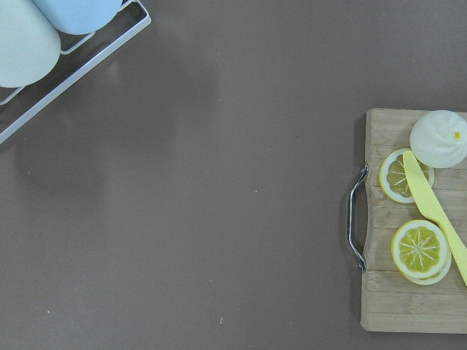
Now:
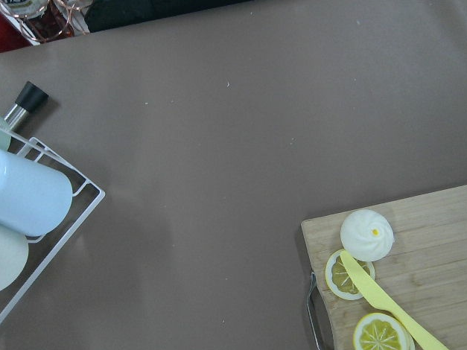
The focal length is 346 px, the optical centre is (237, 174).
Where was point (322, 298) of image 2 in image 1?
[368, 194]
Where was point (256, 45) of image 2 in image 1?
out of view
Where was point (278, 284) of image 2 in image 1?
[324, 169]
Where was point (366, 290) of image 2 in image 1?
[420, 196]
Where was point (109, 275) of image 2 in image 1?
[141, 114]
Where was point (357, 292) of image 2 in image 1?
[409, 196]
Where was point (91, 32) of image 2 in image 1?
out of view
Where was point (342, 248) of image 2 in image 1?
[407, 147]
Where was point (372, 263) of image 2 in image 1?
[434, 171]
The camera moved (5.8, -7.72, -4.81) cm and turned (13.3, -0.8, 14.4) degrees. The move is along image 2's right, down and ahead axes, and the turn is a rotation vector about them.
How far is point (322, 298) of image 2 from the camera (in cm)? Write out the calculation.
Match in image 1: (368, 194)
Lens distortion: small
Without the rotation = (368, 194) rotated by (-13.3, 0.8, -14.4) degrees = (389, 241)
Disparity in x = 389 - 322 = 67 px
Pixels from centre = 389 - 237 = 152 px
Depth = (focal length × move right - pixels from centre × move ahead) / disparity = (346 × 5.8 - 152 × (-4.81)) / 67 = (2006.8 - (-731.12)) / 67 = 2737.92 / 67 = 40.9 cm
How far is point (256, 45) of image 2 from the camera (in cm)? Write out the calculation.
Match in image 1: out of view, so can't triangulate
Depth ≈ 51.7 cm
